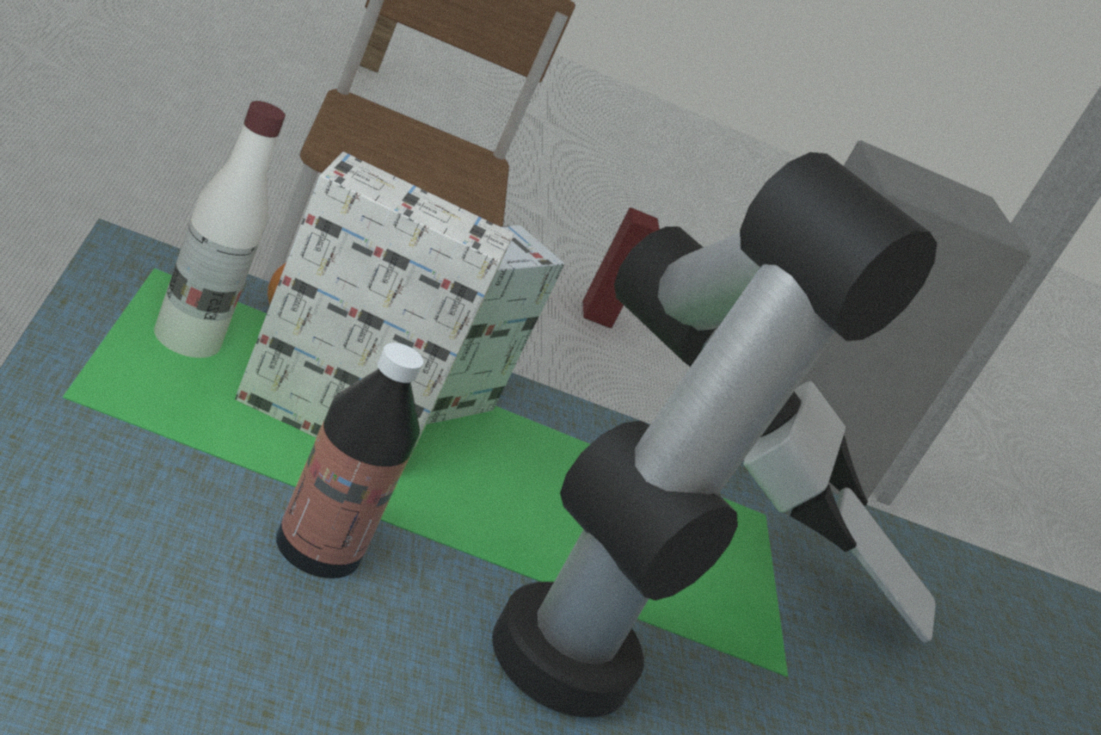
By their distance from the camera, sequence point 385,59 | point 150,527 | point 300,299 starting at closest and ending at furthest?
1. point 150,527
2. point 300,299
3. point 385,59

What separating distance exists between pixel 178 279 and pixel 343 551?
306mm

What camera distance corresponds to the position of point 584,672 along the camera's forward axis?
3.462 ft

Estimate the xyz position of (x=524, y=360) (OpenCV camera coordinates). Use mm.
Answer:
(-65, -18, 3496)

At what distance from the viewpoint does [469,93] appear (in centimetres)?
491.4

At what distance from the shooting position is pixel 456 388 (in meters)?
1.303

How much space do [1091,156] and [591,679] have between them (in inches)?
102.80

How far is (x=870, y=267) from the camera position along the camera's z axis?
0.899 m

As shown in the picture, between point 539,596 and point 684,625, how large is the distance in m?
0.169

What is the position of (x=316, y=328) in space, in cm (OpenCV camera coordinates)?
(-19.4, -3.2, 117.1)

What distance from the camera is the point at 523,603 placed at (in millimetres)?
1093

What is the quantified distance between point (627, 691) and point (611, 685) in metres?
0.022

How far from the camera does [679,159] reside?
527.0 cm

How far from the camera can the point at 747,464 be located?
125.5cm

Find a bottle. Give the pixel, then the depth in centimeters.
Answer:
(221, 242), 118.3 centimeters

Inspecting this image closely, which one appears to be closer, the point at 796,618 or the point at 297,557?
the point at 297,557

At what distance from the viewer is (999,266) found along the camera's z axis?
2.440m

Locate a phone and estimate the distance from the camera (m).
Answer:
(888,567), 1.315 m

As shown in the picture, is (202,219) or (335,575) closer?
(335,575)
